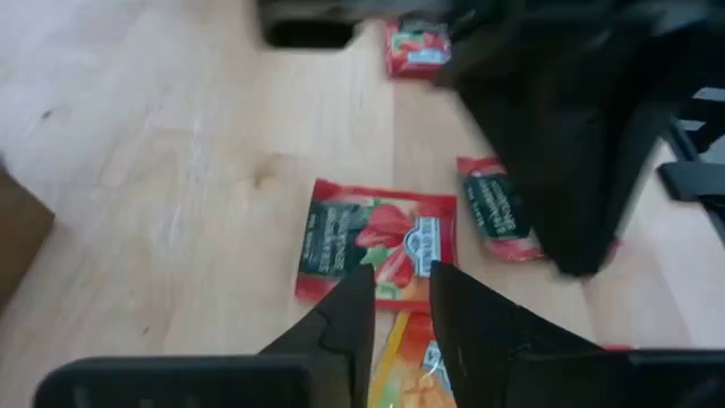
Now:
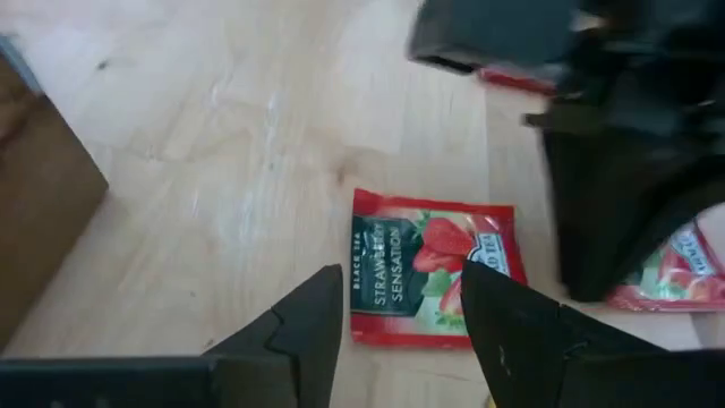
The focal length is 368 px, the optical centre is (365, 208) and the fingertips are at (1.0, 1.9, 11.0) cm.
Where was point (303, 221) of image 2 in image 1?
[225, 221]
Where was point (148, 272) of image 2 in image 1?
[93, 282]
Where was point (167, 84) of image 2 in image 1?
[104, 123]
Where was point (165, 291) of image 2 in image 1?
[108, 295]
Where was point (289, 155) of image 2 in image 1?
[213, 168]
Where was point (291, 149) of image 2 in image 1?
[215, 162]
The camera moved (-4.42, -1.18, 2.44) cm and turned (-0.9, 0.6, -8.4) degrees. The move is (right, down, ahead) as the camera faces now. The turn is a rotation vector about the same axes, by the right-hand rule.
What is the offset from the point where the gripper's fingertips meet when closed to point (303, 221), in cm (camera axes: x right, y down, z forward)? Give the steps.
Match in image 1: (225, 221)
Lens distortion: small
Without the rotation = (225, 221) rotated by (0.9, -0.6, 8.4) degrees = (221, 194)
Parallax in x = 221 - 303 = -82 px
Pixels from centre = 221 - 365 = -144 px
Depth = (focal length × move right - pixels from centre × move ahead) / parallax = (368 × (-4.42) - (-144) × 2.44) / (-82) = (-1626.56 - (-351.36)) / (-82) = -1275.2 / (-82) = 15.6 cm
Right of the camera = (x - centre x) × depth / focal length = (303 - 365) × 15.6 / 368 = -2.6 cm
Down from the camera = (y - centre y) × depth / focal length = (221 - 208) × 15.6 / 368 = 0.6 cm
From the fingertips = (right, down, depth) - fingertips = (-2.6, 0.6, 15.6) - (1.0, 1.9, 11.0) = (-3.6, -1.3, 4.6) cm
If I closed now, would that point be between the fingertips? no
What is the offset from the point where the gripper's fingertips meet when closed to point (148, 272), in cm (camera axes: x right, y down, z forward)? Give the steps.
Match in image 1: (93, 282)
Lens distortion: small
Without the rotation = (93, 282) rotated by (0.9, -0.6, 8.4) degrees = (80, 236)
Parallax in x = 80 - 148 = -68 px
Pixels from centre = 80 - 365 = -285 px
Depth = (focal length × move right - pixels from centre × move ahead) / parallax = (368 × (-4.42) - (-285) × 2.44) / (-68) = (-1626.56 - (-695.4)) / (-68) = -931.16 / (-68) = 13.7 cm
Right of the camera = (x - centre x) × depth / focal length = (148 - 365) × 13.7 / 368 = -8.1 cm
Down from the camera = (y - centre y) × depth / focal length = (272 - 208) × 13.7 / 368 = 2.4 cm
From the fingertips = (right, down, depth) - fingertips = (-8.1, 2.4, 13.7) - (1.0, 1.9, 11.0) = (-9.1, 0.5, 2.7) cm
If I closed now, would that point be between the fingertips? no
